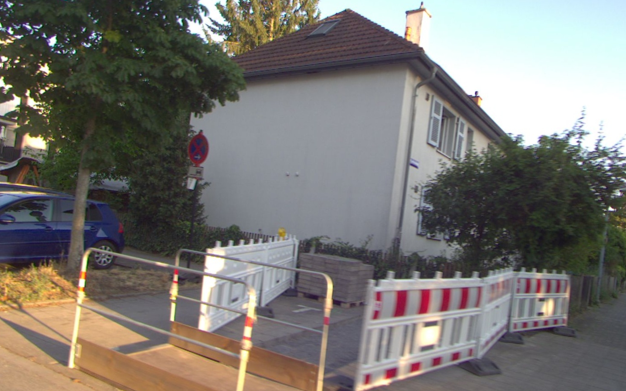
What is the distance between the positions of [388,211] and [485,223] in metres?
3.25

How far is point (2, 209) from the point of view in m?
8.59

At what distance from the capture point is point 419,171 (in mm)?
12611

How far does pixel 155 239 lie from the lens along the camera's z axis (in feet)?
46.7

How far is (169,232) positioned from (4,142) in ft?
95.8

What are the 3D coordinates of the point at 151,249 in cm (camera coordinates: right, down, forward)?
(-491, 163, 1424)

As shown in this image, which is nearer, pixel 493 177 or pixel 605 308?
pixel 493 177

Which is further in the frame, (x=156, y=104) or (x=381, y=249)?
(x=381, y=249)

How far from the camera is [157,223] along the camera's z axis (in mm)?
14011

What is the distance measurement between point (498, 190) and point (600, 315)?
8.36 meters

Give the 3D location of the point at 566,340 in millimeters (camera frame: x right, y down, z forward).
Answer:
(4592, 2506, 7484)

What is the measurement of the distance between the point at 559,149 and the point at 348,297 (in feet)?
15.1

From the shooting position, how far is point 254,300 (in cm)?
688

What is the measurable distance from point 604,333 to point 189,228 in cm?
1109

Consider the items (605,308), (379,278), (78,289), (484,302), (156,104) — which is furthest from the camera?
(605,308)

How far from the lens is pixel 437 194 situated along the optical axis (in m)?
9.90

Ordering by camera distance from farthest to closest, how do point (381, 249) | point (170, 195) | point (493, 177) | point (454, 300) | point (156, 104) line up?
point (170, 195) > point (381, 249) > point (156, 104) > point (493, 177) > point (454, 300)

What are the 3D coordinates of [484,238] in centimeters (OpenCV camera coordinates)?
(355, 86, 890)

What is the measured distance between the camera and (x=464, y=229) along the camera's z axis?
8.92 metres

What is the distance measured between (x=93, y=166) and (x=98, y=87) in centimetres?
150

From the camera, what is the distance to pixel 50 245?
910cm

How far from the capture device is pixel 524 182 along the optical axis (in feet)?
25.9

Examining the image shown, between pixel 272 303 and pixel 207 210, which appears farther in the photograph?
pixel 207 210
